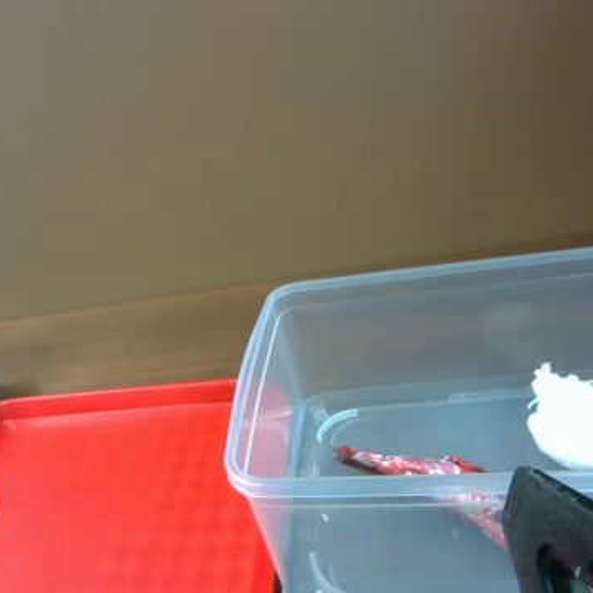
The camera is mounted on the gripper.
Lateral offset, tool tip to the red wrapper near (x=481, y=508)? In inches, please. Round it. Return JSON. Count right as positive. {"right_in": 3}
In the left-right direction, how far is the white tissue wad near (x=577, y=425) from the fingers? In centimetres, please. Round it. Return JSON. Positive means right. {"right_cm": 18}
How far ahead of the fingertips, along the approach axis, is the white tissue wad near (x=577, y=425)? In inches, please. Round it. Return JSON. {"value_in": 6}
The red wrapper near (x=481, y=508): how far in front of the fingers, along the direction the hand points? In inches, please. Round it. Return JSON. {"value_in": 3}
